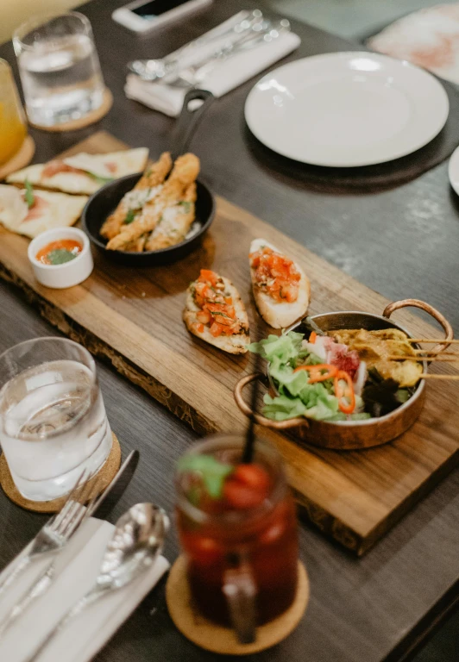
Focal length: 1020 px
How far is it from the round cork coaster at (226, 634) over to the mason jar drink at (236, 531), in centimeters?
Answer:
11.6 cm.
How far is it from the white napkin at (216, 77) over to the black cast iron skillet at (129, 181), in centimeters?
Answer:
24.7 cm.
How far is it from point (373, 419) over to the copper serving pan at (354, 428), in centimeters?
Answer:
1.6 cm.
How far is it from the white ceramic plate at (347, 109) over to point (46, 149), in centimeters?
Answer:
35.7 cm.
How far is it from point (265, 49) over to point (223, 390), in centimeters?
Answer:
57.2 cm.
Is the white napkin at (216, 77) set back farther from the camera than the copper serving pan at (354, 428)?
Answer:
Yes.
